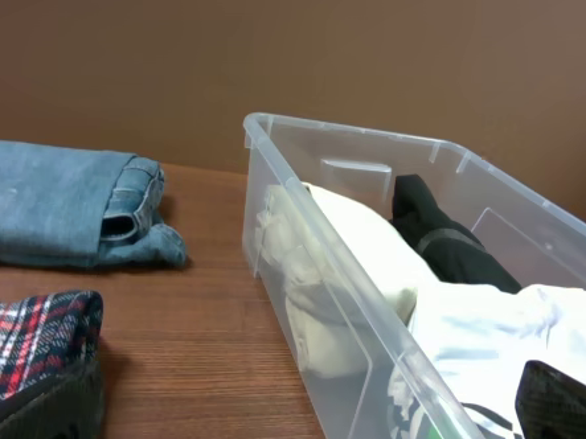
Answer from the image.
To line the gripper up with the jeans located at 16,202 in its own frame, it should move 247 millimeters to the left and 64 millimeters down.
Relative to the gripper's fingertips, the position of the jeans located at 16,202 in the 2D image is higher.
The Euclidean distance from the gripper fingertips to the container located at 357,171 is 369 millimeters.
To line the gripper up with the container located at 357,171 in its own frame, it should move 46 millimeters to the right and 70 millimeters down.
